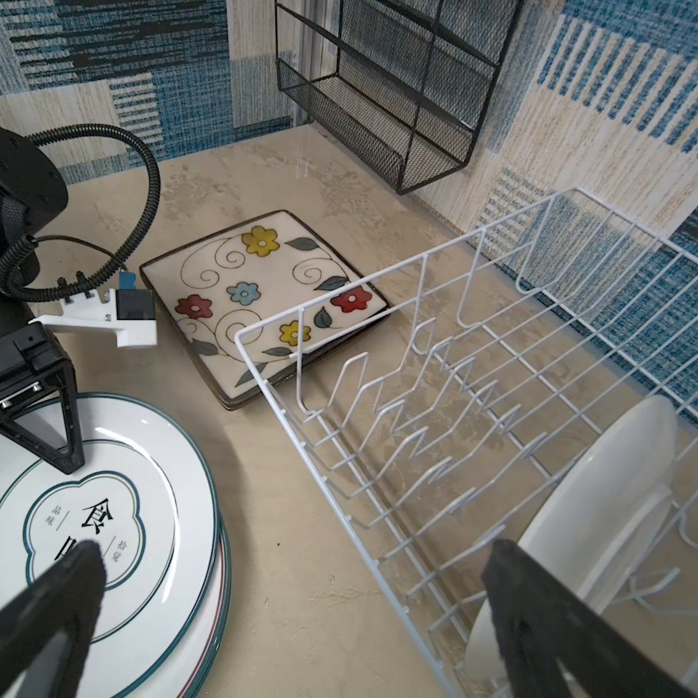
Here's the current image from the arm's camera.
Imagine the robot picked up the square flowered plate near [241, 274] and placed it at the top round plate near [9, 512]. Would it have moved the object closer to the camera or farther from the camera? closer
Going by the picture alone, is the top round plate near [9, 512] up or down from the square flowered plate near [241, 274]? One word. down
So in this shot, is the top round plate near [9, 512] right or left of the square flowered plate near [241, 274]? left
